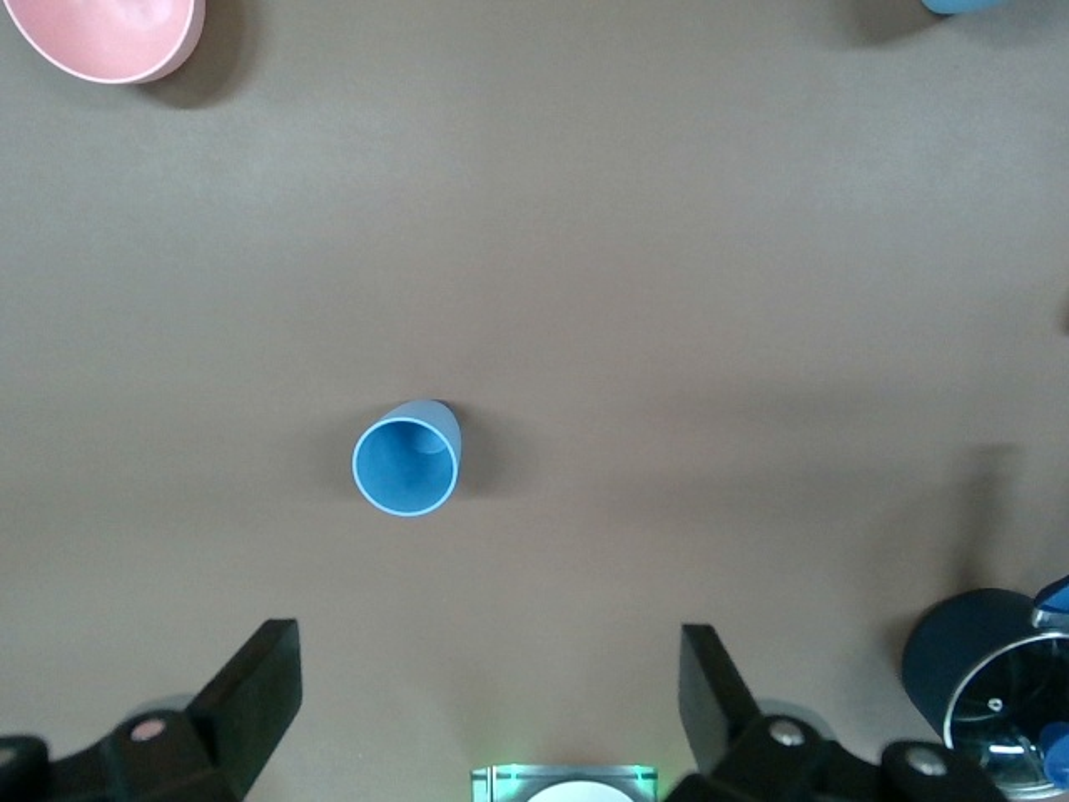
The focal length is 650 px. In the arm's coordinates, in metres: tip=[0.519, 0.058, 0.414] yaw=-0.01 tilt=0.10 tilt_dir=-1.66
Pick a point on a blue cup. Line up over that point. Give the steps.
Blue cup: pixel (406, 458)
Where the gripper would land: (525, 367)
Offset right in the picture ≈ -0.103 m
Offset up in the picture ≈ -0.073 m
Picture right, in the arm's axes = (cos(yaw), sin(yaw)) = (cos(-0.01), sin(-0.01)) = (1.000, -0.010)
Picture up, in the arm's axes = (-sin(yaw), cos(yaw)) = (0.010, 1.000)
Move = offset right * picture right + offset up * picture up = -0.103 * (1.000, -0.010) + (-0.073) * (0.010, 1.000) = (-0.104, -0.072) m
New position = tip + move = (0.519, 0.058) + (-0.104, -0.072) = (0.415, -0.014) m
Length of the move = sqrt((-0.104)^2 + (-0.072)^2) = 0.126 m
Lined up already (within 0.02 m)? 0.126 >= 0.02, so no
